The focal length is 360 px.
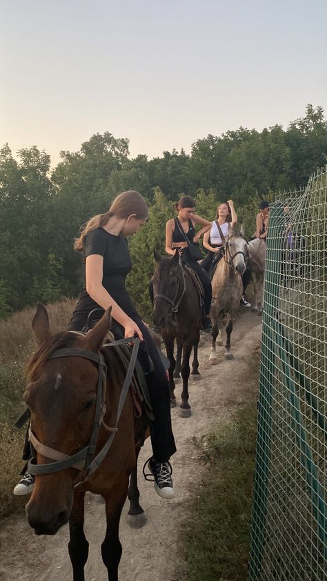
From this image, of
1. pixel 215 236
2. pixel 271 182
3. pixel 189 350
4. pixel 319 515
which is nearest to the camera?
pixel 319 515

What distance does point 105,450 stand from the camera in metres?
2.37

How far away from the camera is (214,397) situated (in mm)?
6523

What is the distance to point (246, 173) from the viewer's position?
27734 mm

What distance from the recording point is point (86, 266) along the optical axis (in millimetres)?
2881

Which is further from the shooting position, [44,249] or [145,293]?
[44,249]

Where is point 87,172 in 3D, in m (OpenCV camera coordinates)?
(-7.45, -11.67, 35.78)

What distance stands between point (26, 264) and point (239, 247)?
16.5 m

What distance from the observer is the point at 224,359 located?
8125 millimetres

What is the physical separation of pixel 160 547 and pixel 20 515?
1609 millimetres

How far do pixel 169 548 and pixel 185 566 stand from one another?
11.1 inches

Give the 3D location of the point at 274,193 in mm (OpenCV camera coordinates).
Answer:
(6611, -5787, 21656)

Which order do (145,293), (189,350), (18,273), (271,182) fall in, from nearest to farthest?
(189,350)
(145,293)
(18,273)
(271,182)

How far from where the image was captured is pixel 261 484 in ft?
9.58

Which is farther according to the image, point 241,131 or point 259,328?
point 241,131

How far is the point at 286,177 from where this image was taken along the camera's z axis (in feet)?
89.5

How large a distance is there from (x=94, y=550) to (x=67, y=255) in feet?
69.8

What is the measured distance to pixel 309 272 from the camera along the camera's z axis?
97.6 inches

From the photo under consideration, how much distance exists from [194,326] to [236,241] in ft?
8.28

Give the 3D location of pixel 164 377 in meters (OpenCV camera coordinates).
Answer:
(0.01, 0.75, 3.14)

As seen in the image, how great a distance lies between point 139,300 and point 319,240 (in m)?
9.86

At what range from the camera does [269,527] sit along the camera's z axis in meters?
3.24
